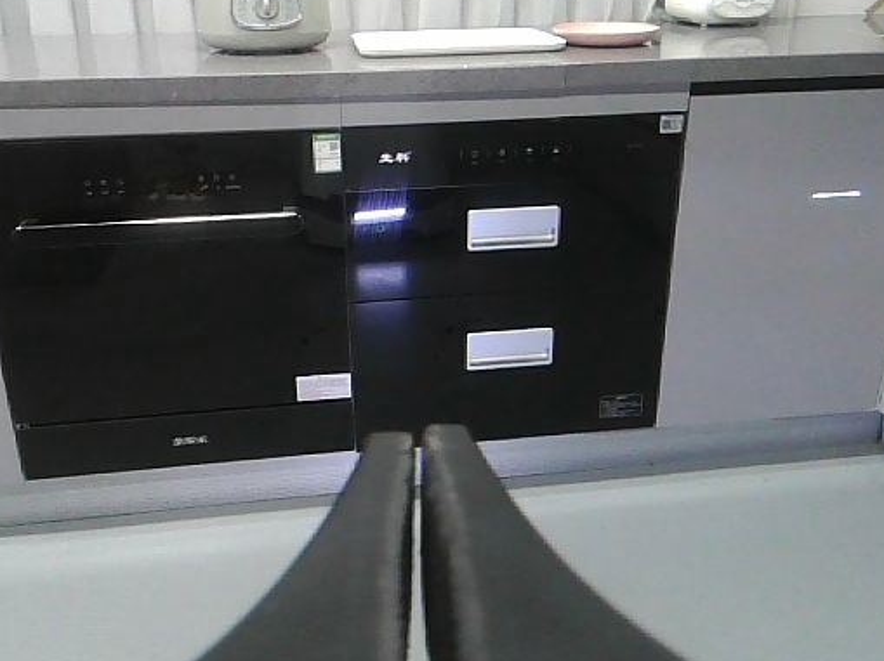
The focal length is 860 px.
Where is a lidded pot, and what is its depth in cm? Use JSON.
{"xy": [263, 7], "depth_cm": 147.6}
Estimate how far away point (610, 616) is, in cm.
7.2
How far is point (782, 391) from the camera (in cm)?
170.9
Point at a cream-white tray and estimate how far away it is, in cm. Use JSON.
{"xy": [459, 40], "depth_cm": 164.9}
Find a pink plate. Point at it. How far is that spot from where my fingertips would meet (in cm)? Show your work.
Where the fingertips would meet: at (413, 485), depth ≈ 12.0 cm
Pink plate: at (608, 33), depth ≈ 155.4 cm
Forward = object depth - fingertip depth = 155.4 - 12.0 = 143.4 cm
Right of the fingertips ≈ 35.6 cm
Down from the fingertips ≈ -46.0 cm
Straight-line distance = sqrt(forward^2 + right^2 + down^2) = sqrt(143.4^2 + 35.6^2 + (-46.0)^2) = 154.7 cm
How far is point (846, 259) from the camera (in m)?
1.610
